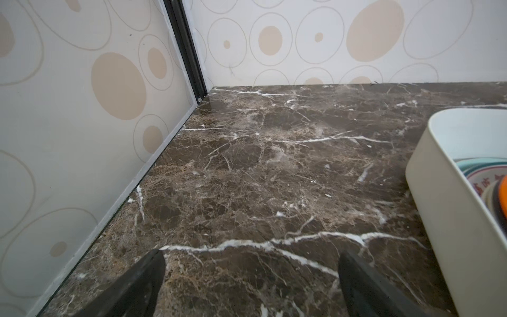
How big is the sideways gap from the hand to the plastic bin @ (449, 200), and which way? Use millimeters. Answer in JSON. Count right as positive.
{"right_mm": 175}
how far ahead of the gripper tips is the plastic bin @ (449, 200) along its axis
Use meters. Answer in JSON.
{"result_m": 0.060}
